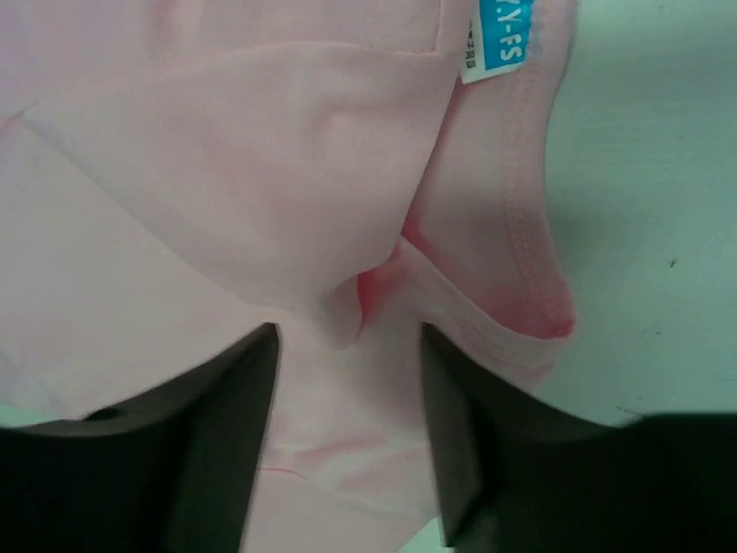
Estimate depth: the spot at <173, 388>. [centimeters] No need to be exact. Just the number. 9
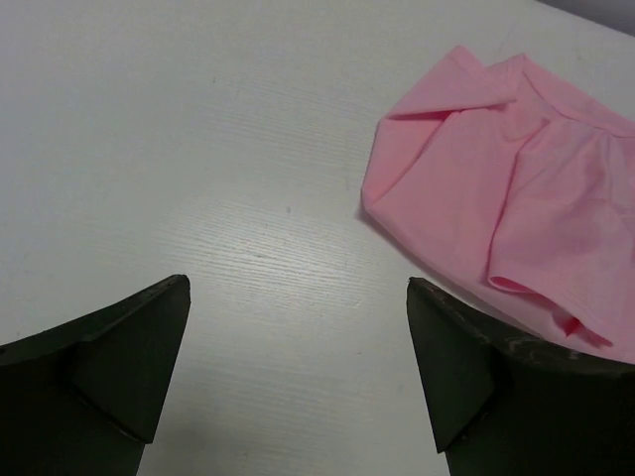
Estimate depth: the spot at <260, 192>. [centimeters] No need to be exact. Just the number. 36
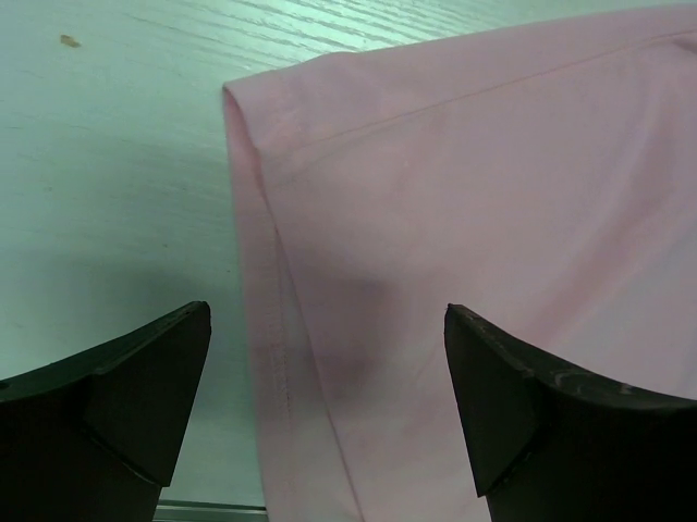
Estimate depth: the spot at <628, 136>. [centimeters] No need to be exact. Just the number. 19
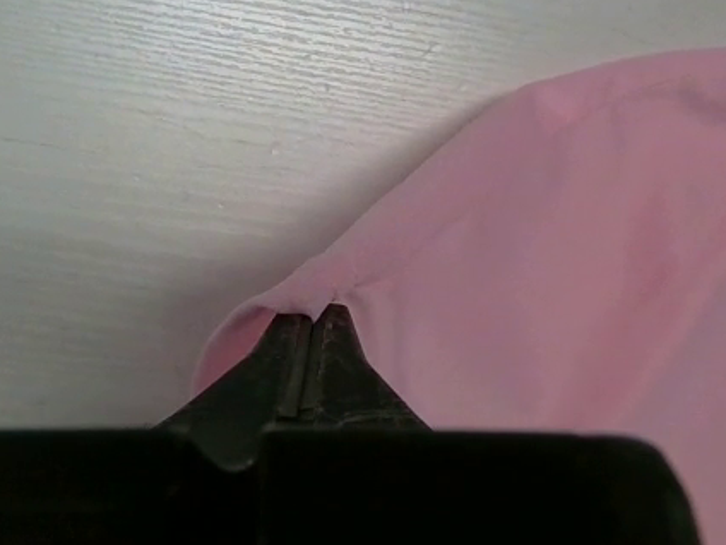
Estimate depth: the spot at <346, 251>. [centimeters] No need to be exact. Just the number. 22
